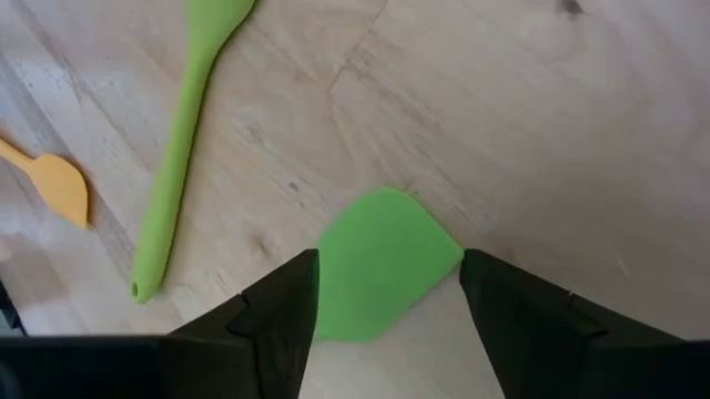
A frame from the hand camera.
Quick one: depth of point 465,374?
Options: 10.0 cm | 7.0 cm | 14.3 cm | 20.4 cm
10.0 cm
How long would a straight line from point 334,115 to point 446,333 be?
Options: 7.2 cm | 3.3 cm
7.2 cm
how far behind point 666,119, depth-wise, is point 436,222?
2.5 cm
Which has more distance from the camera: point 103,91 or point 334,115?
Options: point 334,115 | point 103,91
point 103,91
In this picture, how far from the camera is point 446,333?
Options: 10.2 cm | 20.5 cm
10.2 cm
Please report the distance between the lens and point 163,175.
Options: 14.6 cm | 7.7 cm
14.6 cm
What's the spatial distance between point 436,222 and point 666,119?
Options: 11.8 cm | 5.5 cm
5.5 cm
